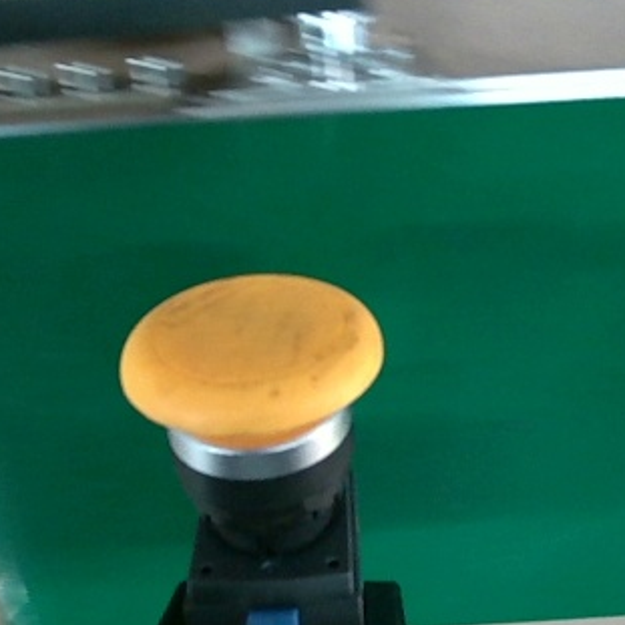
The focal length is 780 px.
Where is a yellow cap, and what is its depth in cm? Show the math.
Location: (244, 362)
Edges: (121, 362), (382, 362)
Apparent size = 382 − 121 = 261 px
Physical size ≈ 3.9 cm
Distance from the camera = focal length × physical size / apparent size = 780 × 3.9 / 261 = 11.7 cm
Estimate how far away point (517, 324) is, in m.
0.180
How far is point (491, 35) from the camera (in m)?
0.218
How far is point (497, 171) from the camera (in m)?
0.164
